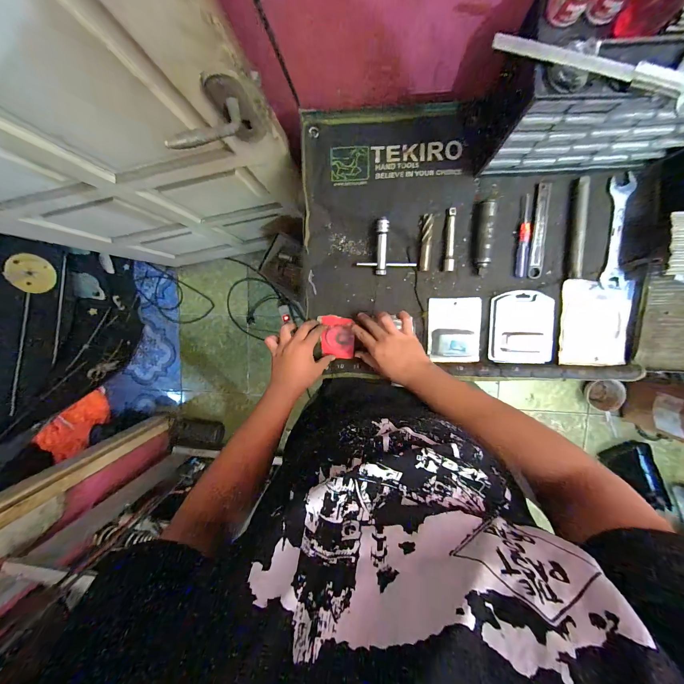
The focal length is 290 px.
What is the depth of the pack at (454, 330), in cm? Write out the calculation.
Opposite edges: (454, 298), (454, 363)
Physical size across the view ≈ 13.1 cm
Size in pixels = 363 − 298 = 65 px
Depth = focal length × physical size ÷ size in pixels = 290 × 13.1 ÷ 65 = 58.4 cm
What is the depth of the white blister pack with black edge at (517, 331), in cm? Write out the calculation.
Opposite edges: (521, 289), (521, 364)
Physical size across the view ≈ 14.7 cm
Size in pixels = 364 − 289 = 75 px
Depth = focal length × physical size ÷ size in pixels = 290 × 14.7 ÷ 75 = 56.8 cm
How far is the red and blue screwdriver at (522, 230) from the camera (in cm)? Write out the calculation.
Opposite edges: (527, 193), (521, 277)
Physical size across the view ≈ 16.0 cm
Size in pixels = √((527 − 521)² + (277 − 193)²) = 84 px
Depth = focal length × physical size ÷ size in pixels = 290 × 16.0 ÷ 84 = 55.2 cm
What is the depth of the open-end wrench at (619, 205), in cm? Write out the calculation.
Opposite edges: (624, 173), (611, 287)
Physical size across the view ≈ 21.6 cm
Size in pixels = √((624 − 611)² + (287 − 173)²) = 115 px
Depth = focal length × physical size ÷ size in pixels = 290 × 21.6 ÷ 115 = 54.5 cm
